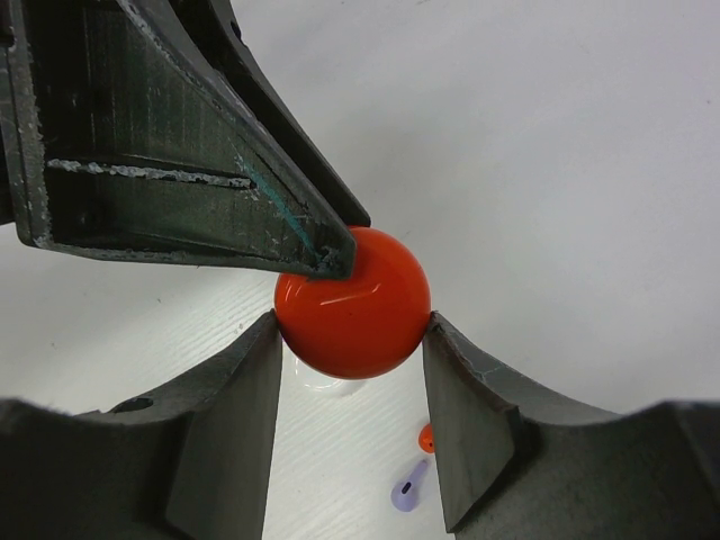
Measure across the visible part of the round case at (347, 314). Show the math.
Physical size ~ 4.7 cm
Opposite edges: (294, 352), (419, 264)
Size in pixels = sqrt((419 - 294)**2 + (352 - 264)**2) = 153 px
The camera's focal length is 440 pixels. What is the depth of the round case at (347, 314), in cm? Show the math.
Depth = focal length * physical size / size in pixels = 440 * 4.7 / 153 = 13.5 cm
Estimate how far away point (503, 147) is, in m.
0.308
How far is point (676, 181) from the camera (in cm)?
28.9
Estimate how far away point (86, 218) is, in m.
0.117
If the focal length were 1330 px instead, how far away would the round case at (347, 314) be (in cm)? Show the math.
Depth = focal length * physical size / size in pixels = 1330 * 4.7 / 153 = 40.9 cm
